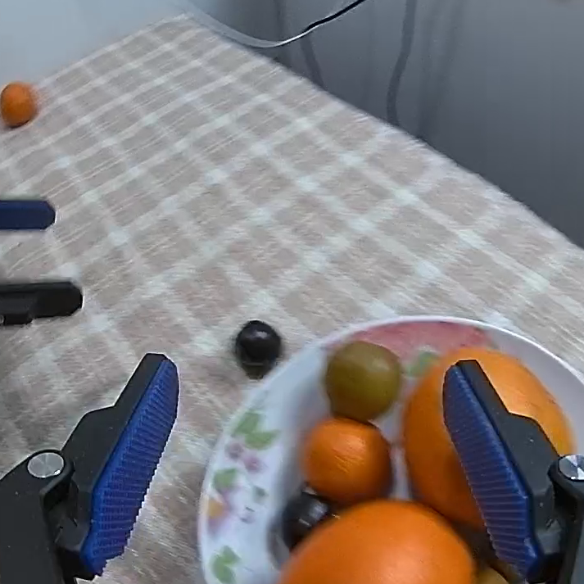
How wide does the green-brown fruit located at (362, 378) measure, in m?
Approximately 0.031 m
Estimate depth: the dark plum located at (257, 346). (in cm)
Approximately 23.2 cm
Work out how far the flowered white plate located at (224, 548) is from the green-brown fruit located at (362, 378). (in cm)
Approximately 8.6 cm
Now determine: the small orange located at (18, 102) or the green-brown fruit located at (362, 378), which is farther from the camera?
The small orange
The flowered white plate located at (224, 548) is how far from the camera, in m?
Approximately 0.164 m
